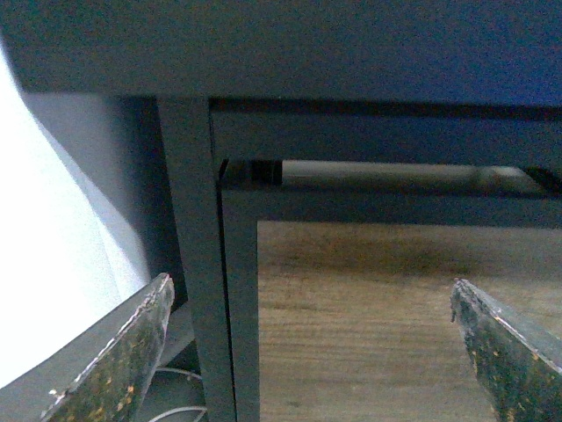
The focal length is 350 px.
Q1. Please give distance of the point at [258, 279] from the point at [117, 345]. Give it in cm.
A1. About 20.4 centimeters, straight-line.

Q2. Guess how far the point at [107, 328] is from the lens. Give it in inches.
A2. I'd say 2.9 inches.

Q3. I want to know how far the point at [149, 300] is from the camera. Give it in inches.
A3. Approximately 3.3 inches.

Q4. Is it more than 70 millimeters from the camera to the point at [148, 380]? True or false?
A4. true

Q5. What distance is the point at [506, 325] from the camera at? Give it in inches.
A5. The camera is 3.1 inches from the point at [506, 325].

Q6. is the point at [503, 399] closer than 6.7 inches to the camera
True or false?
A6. true

